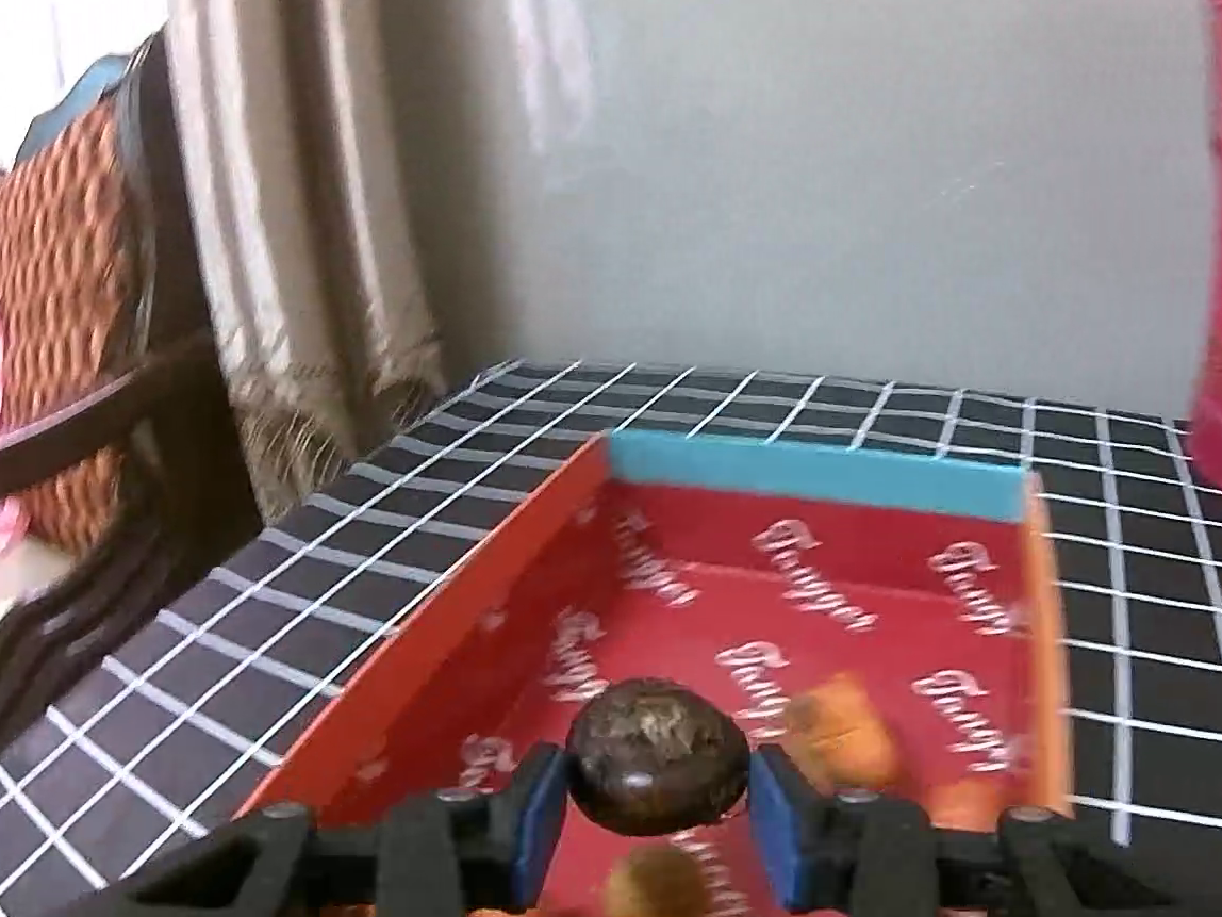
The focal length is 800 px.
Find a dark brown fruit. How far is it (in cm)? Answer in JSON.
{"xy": [659, 762], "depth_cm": 13.8}
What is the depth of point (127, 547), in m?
0.594
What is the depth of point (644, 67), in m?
0.457
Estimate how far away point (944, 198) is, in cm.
42.7
